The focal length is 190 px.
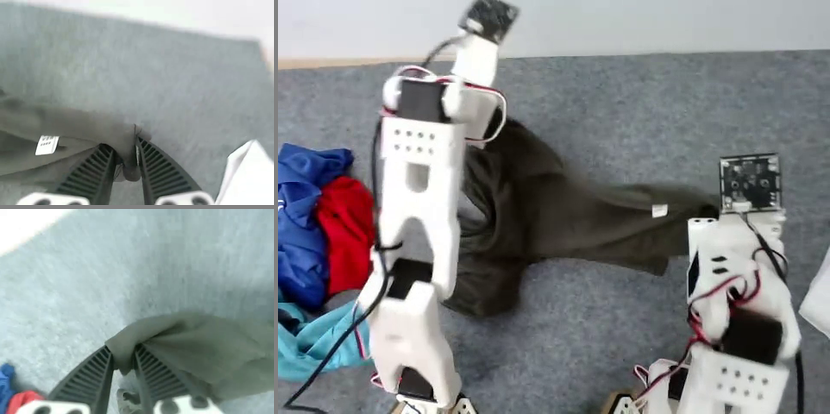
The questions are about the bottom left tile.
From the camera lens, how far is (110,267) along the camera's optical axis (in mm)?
297

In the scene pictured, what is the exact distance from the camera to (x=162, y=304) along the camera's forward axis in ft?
0.918

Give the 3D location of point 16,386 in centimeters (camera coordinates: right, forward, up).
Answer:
(-18.4, 29.8, -11.4)

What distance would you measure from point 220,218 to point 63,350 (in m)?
0.301

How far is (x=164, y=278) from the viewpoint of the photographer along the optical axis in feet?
0.927

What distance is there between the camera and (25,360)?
0.987 feet

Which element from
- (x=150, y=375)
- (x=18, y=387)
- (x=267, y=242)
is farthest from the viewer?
(x=18, y=387)

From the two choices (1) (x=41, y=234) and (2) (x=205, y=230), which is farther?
(1) (x=41, y=234)

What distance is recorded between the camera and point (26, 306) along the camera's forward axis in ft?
1.018

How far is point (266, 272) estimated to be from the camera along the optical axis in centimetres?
26.3

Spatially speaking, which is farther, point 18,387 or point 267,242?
point 18,387

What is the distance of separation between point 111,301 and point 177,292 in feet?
0.323

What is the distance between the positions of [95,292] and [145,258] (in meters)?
0.093

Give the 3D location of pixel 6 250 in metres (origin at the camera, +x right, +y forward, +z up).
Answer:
(-0.220, 0.327, 0.105)

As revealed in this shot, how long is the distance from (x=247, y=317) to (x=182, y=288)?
3.71 inches

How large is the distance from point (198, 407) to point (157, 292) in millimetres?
219

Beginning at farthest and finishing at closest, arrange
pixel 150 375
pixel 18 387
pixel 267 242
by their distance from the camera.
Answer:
pixel 18 387 → pixel 267 242 → pixel 150 375

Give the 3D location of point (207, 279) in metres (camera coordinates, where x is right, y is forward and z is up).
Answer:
(0.100, 0.274, 0.045)

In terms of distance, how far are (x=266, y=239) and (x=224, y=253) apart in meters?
0.059

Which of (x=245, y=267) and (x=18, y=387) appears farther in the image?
(x=18, y=387)

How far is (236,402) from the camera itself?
25.1cm

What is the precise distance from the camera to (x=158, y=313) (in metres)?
0.280

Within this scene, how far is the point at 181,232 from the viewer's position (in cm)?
28.5
